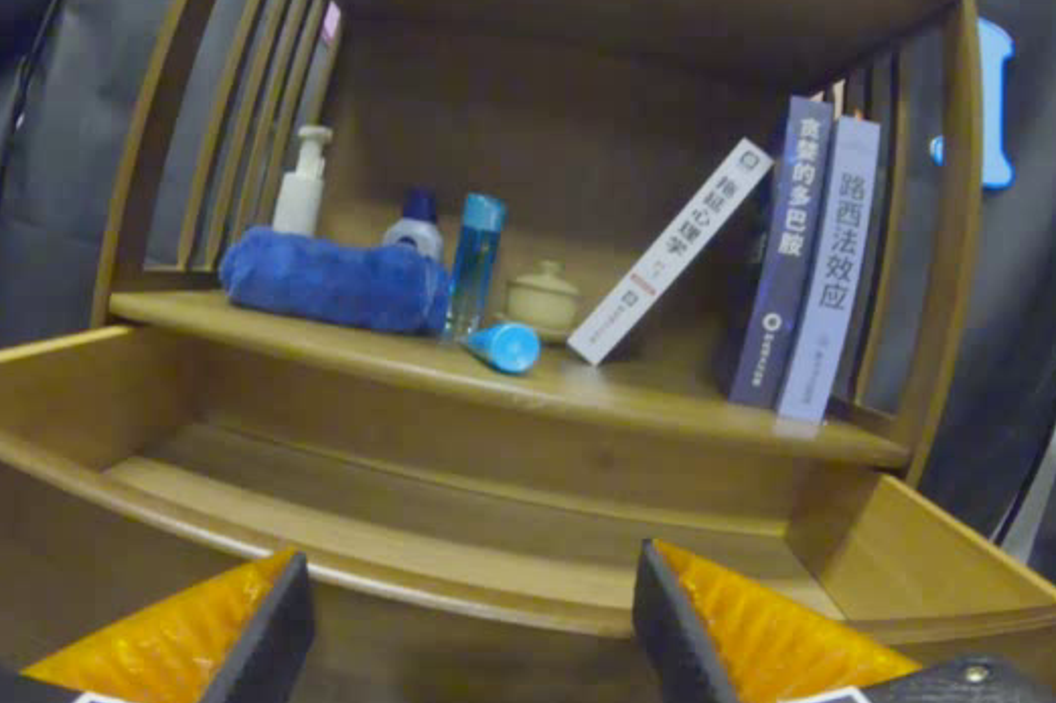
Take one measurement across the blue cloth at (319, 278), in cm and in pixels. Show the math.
Physical size ≈ 17.1 cm
Edges: (219, 265), (448, 295)
Apparent size = sqrt((448 - 219)^2 + (295 - 265)^2) = 231 px
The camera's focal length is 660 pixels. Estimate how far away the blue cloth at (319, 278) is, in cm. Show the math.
Distance = focal length * physical size / apparent size = 660 * 17.1 / 231 = 48.9 cm
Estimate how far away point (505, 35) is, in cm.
69.3
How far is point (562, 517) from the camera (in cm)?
44.6
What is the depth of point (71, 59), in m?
0.64
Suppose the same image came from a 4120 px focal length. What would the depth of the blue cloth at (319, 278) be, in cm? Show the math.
Distance = focal length * physical size / apparent size = 4120 * 17.1 / 231 = 305.0 cm
